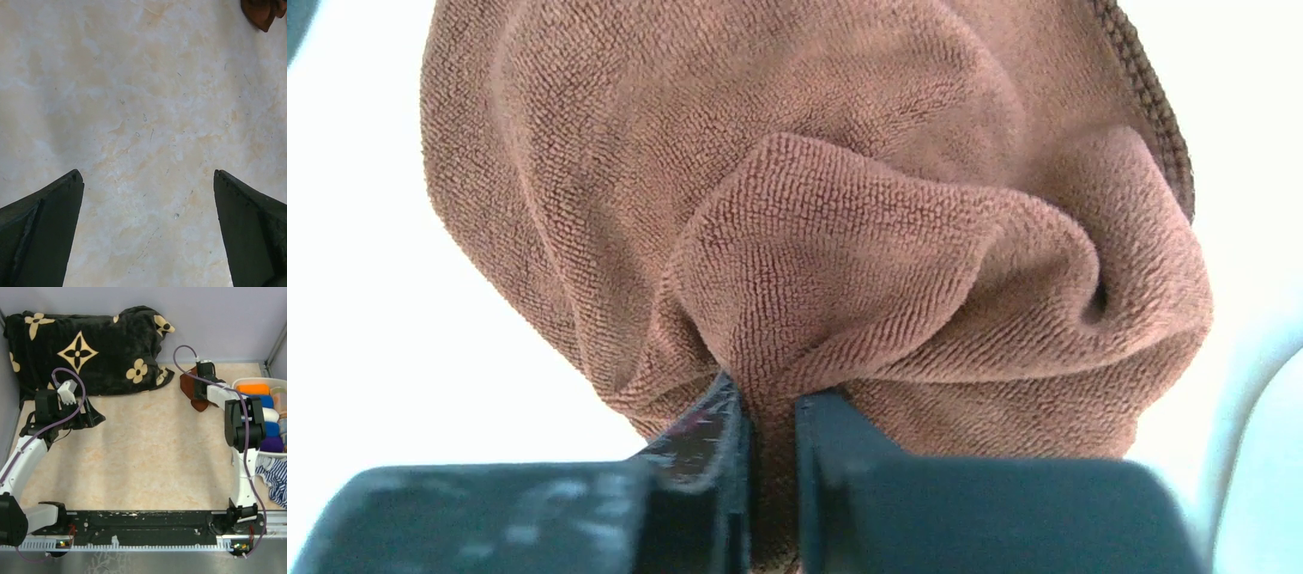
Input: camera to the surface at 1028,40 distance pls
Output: Around 0.125 metres.
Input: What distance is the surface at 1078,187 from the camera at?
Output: Approximately 0.117 metres.
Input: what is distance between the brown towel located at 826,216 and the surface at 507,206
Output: approx 0.082 metres
